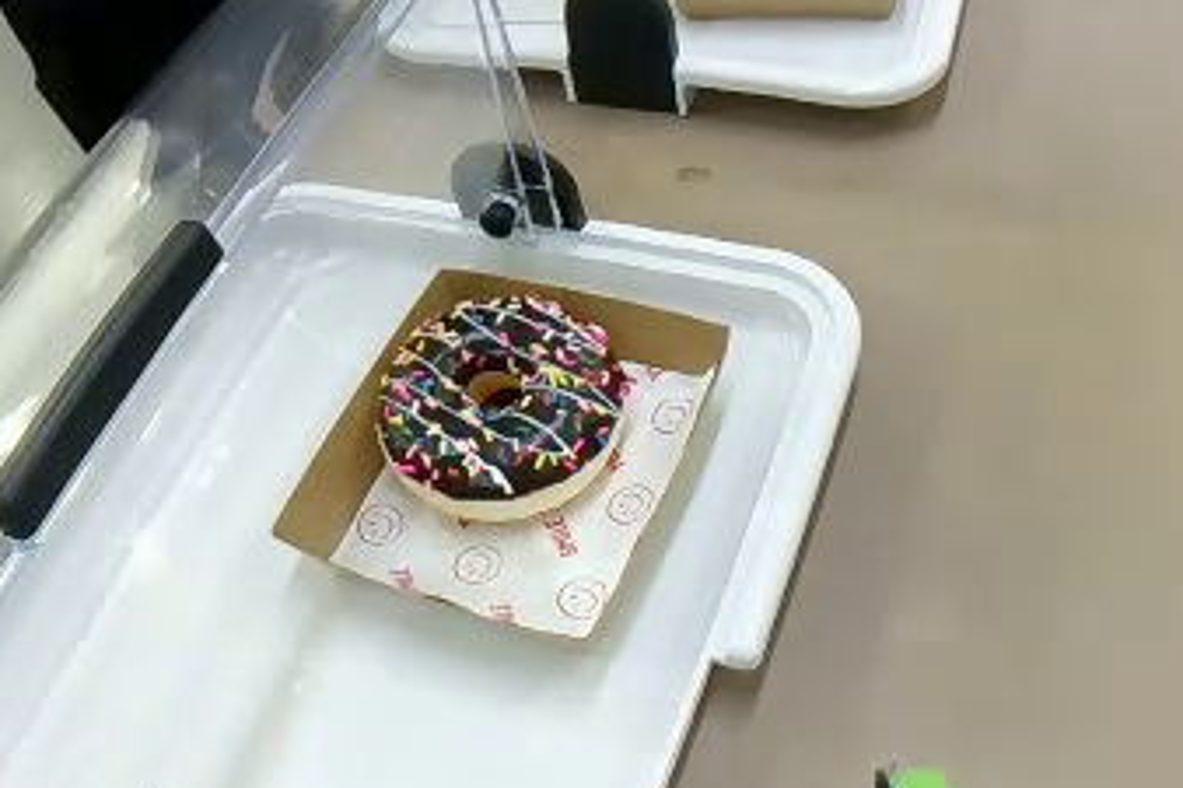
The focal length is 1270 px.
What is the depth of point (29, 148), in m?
2.219
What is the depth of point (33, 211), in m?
2.102
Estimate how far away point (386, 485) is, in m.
0.475
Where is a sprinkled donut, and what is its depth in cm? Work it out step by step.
Location: (502, 397)
Edge pixels: (447, 513), (552, 303)
Apparent span = √((552 - 447)² + (513 - 303)²) = 235 px
Actual span ≈ 9.2 cm
Distance from the camera = focal length · actual span / apparent span = 1270 · 9.2 / 235 = 49.7 cm
